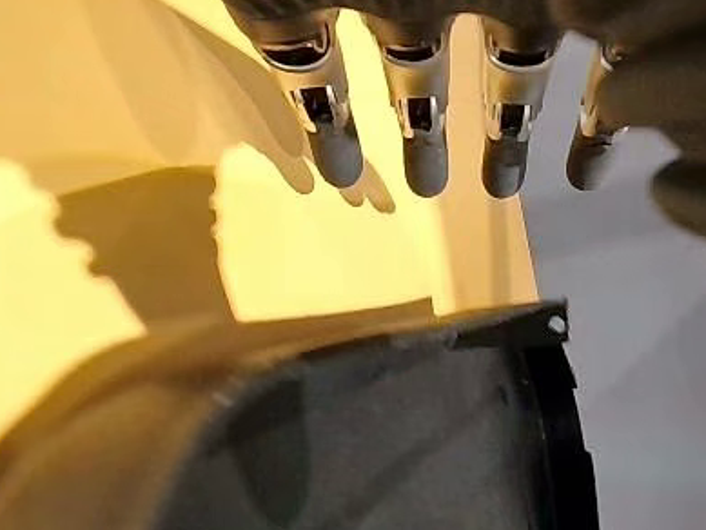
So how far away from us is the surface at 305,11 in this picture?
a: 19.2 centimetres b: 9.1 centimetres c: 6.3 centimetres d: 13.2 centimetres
b
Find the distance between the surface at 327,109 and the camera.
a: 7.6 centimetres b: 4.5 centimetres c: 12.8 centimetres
c
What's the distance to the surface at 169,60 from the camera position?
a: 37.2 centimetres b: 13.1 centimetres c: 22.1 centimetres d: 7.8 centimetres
b
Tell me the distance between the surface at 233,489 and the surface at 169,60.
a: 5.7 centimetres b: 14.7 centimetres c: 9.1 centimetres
c
